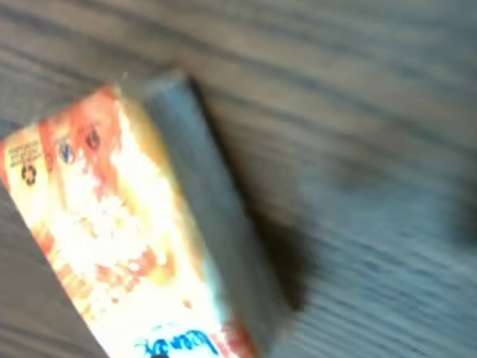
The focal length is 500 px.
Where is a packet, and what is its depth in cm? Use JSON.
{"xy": [113, 173], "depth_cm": 10.4}
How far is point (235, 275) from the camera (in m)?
0.12
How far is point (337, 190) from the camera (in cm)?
11.6
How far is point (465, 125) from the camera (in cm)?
9.8
